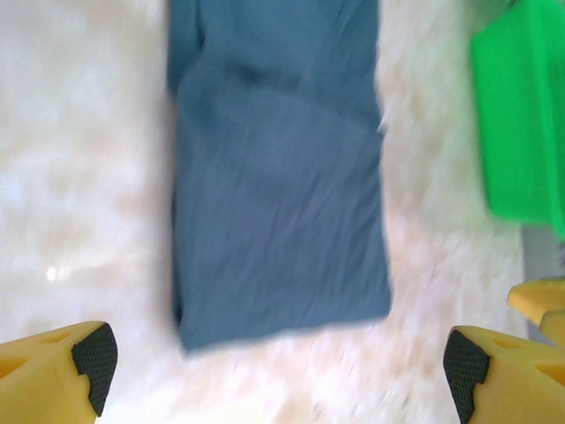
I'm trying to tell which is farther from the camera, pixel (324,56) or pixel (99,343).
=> Pixel (324,56).
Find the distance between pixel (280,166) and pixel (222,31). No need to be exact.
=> Approximately 110 mm.
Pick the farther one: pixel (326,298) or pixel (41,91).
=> Pixel (326,298).
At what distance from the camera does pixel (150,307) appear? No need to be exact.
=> Approximately 229 mm.
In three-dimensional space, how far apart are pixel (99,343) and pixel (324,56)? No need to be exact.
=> Approximately 309 mm.
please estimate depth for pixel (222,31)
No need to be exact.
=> Approximately 259 mm.
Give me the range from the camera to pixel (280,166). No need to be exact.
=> Approximately 280 mm.
